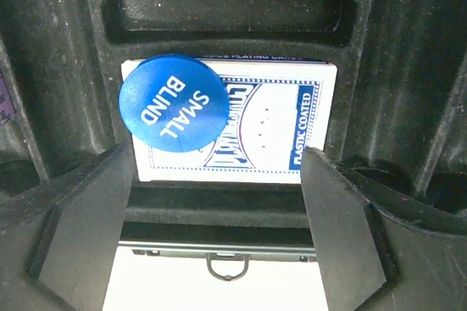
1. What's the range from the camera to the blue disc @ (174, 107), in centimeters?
16.1 centimeters
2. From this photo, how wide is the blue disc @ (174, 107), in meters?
0.047 meters
